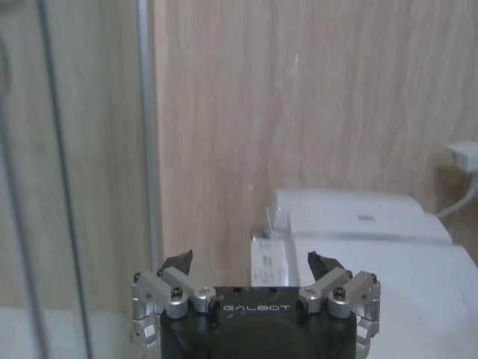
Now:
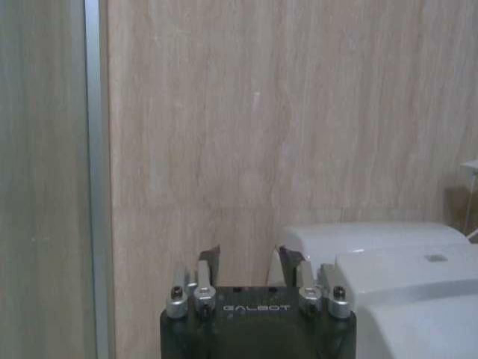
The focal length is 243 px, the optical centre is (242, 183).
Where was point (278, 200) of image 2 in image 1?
[273, 168]
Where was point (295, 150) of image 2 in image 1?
[286, 131]
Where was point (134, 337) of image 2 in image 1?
[175, 249]
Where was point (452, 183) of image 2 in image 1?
[444, 162]
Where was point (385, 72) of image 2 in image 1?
[370, 64]
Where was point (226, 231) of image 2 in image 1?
[234, 187]
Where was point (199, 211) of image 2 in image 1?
[215, 172]
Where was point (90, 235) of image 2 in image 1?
[147, 183]
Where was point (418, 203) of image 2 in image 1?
[405, 178]
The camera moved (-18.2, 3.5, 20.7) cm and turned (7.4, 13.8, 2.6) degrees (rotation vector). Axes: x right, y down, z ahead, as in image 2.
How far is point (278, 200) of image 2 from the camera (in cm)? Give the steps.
Match in image 1: (273, 168)
Lens distortion: small
With the camera's turn undone = (273, 168) rotated by (-7.4, -13.8, -2.6) degrees = (214, 200)
Shift in x = 214 - 278 = -64 px
Pixels from centre = 214 - 242 = -28 px
Depth = (focal length * move right - pixels from centre * move ahead) / shift = (243 * (-18.2) - (-28) * 20.7) / (-64) = (-4422.6 - (-579.6)) / (-64) = -3843 / (-64) = 60.0 cm
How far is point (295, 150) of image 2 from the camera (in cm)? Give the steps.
Match in image 1: (286, 131)
Lens distortion: small, but non-square pixels can throw off triangulation
Estimated depth: about 59.4 cm
